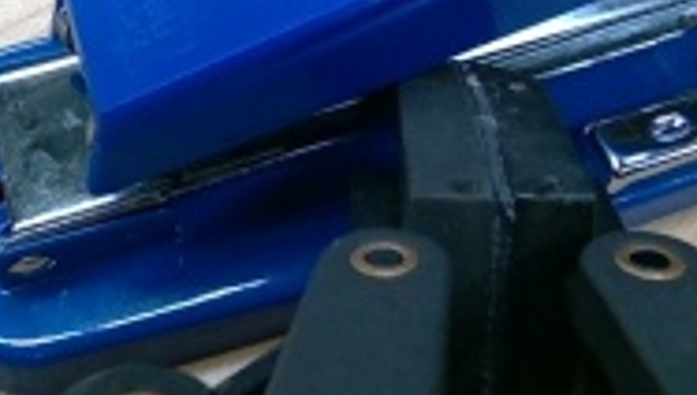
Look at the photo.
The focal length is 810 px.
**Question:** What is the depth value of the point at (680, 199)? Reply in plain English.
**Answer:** Maybe 12.2 cm.

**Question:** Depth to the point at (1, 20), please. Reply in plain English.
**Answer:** Around 13.3 cm.

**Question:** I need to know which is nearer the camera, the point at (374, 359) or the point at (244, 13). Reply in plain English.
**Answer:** The point at (374, 359).

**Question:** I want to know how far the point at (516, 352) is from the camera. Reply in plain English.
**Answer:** The depth is 6.9 cm.

